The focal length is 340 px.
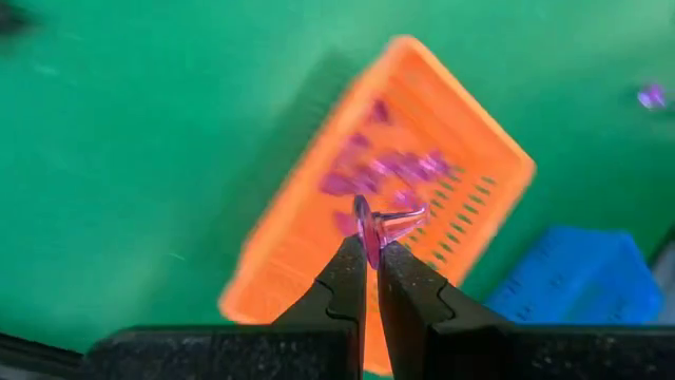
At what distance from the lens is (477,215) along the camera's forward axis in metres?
0.20

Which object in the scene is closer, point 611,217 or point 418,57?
point 418,57

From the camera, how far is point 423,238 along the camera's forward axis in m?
0.23

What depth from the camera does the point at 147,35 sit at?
0.16 meters

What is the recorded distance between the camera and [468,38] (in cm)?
22.4

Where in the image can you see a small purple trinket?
(382,224)

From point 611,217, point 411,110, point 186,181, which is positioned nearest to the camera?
point 186,181

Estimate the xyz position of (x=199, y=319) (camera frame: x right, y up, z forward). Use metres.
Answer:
(-0.087, -0.078, 0.210)

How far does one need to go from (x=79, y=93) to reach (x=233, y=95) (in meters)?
0.07

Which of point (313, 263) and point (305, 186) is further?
point (313, 263)

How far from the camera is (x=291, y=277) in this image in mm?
216

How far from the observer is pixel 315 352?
0.04m

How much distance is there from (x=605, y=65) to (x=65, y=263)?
0.40 metres

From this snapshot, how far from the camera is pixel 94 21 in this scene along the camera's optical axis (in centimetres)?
15.5

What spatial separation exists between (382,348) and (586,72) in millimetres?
264

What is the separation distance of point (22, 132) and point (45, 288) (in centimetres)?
8.1

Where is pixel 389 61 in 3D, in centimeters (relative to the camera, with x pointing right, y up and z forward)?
(2.1, 5.7, 14.8)

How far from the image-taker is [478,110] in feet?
0.56
